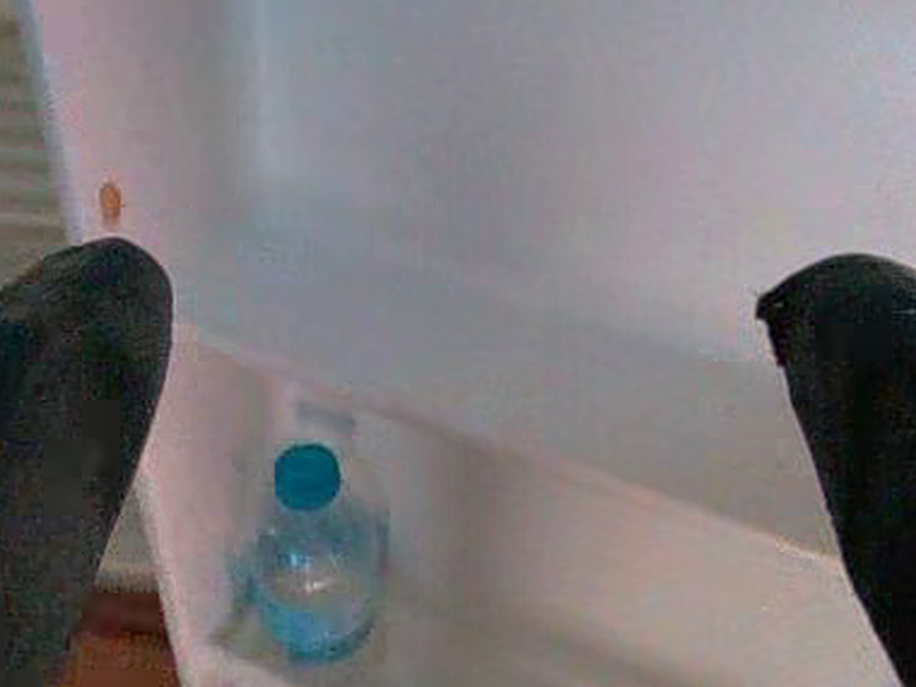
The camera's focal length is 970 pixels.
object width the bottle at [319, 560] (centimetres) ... 6
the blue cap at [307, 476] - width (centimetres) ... 3
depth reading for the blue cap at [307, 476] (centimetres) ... 43
